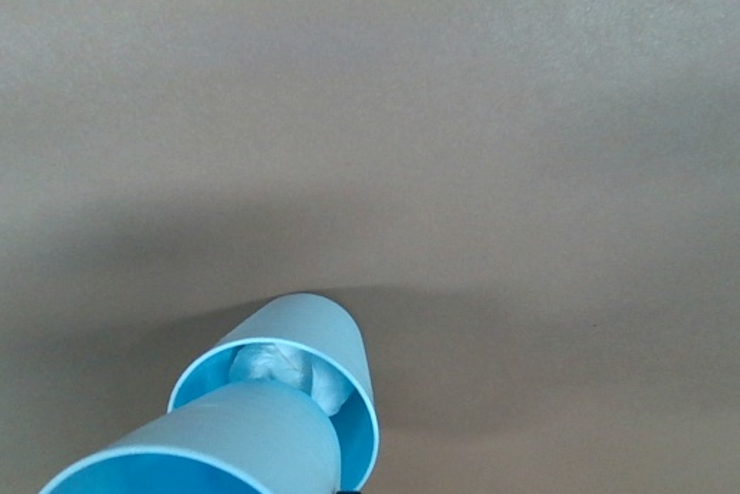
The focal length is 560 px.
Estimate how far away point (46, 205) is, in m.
0.26
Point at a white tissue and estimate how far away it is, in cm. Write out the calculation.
Position in the image: (286, 364)
Edges: (236, 355), (349, 395)
Span in pixels = sqrt((349 - 236)^2 + (395 - 355)^2) = 120 px
Physical span: about 4.9 cm
Depth = focal length * physical span / span in pixels = 560 * 4.9 / 120 = 22.9 cm
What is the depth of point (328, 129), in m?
0.24
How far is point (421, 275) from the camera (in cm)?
26.2
